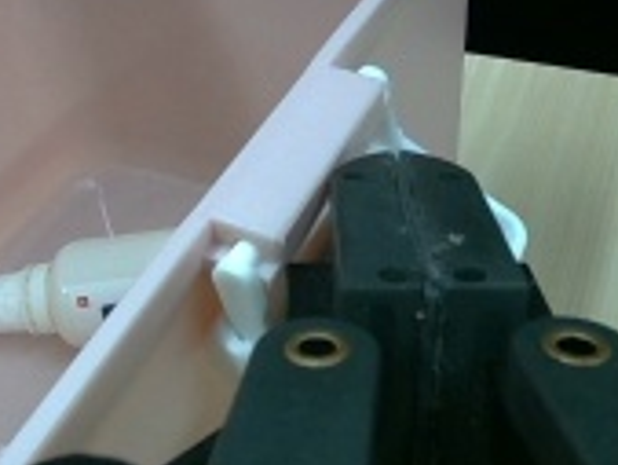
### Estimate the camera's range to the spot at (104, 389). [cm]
around 7.0 centimetres

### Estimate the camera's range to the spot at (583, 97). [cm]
around 30.4 centimetres

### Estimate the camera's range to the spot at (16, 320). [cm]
around 23.1 centimetres

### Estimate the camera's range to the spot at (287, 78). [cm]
around 23.3 centimetres

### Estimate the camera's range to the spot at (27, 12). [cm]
around 25.0 centimetres

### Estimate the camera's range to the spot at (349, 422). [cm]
around 6.2 centimetres

